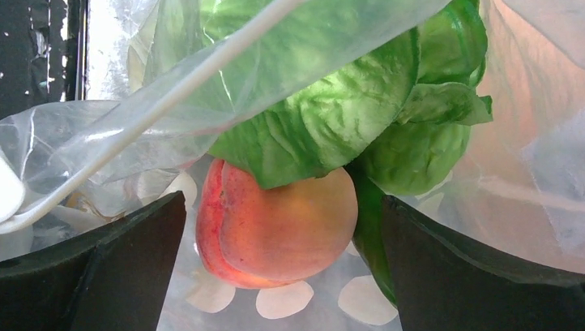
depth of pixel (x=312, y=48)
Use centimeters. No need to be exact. About 10 cm.
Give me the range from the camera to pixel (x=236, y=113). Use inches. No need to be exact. The camera is 4 in from pixel (x=236, y=113).
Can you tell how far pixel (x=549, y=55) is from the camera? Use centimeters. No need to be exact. 28 cm from the camera.
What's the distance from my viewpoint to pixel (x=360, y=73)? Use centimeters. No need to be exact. The camera is 11 cm from pixel (x=360, y=73).
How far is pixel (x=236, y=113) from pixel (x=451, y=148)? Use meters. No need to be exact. ~0.10 m
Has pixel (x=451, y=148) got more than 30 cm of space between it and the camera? no
